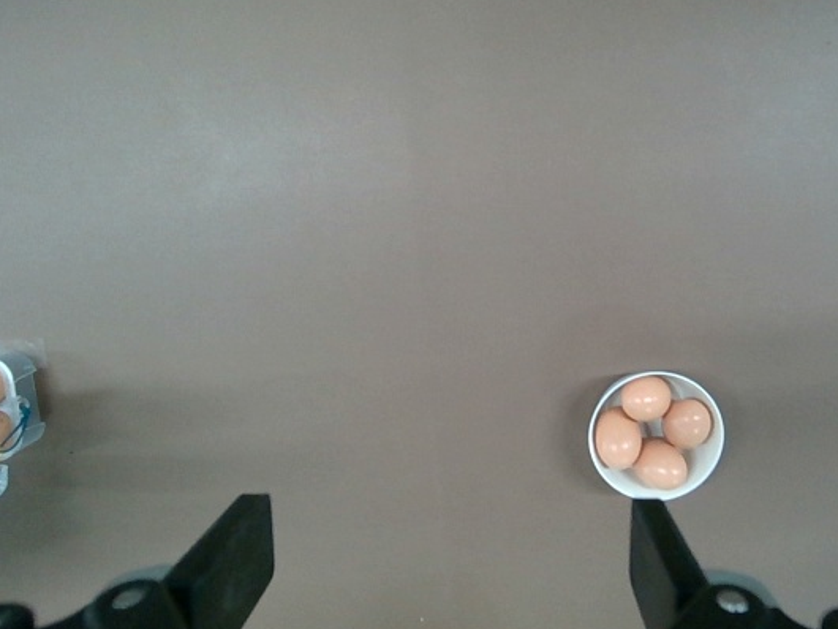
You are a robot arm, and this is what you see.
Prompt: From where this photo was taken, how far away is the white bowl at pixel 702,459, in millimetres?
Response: 543 mm.

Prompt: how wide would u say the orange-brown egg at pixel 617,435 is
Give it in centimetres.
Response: About 4.0 cm across.

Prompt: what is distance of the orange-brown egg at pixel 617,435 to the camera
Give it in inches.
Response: About 21.1 in from the camera.

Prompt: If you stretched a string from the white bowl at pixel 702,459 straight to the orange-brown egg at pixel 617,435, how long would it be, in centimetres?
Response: Straight line: 8.1 cm.

